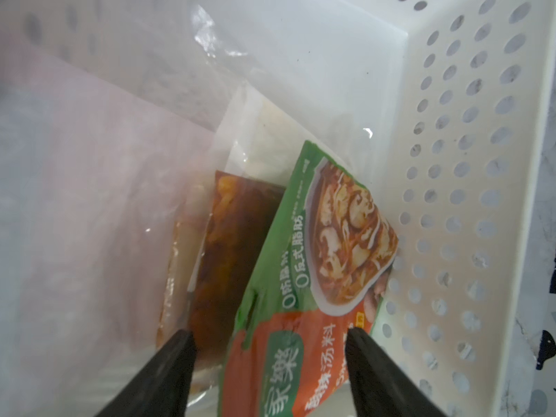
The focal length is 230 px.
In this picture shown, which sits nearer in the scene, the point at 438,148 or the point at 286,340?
the point at 286,340

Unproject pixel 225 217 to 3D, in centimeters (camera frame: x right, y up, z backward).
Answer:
(-2.3, -0.4, -10.2)

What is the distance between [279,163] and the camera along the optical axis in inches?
4.39

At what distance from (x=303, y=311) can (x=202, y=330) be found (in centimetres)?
4.5

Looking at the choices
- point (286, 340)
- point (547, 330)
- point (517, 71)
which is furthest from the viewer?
point (547, 330)

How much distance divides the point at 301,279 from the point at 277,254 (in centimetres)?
1.9

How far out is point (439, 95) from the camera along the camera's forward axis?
15.4 centimetres

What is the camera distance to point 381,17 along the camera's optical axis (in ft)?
0.559

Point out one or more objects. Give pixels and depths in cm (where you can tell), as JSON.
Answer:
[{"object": "clear plastic sheet", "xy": [68, 179]}, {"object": "green-orange packet", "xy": [320, 270], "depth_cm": 11.1}]

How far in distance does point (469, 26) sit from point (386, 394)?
189 millimetres

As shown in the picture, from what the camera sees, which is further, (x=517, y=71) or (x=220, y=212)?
(x=517, y=71)

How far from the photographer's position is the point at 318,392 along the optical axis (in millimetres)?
118

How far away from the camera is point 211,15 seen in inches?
5.30

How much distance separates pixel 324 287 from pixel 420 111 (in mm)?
135

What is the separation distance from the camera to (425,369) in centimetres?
14.1

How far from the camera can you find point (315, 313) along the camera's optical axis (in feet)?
0.367

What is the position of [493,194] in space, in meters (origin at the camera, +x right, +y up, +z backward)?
(0.110, 0.007, -0.123)

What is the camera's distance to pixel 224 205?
101 millimetres
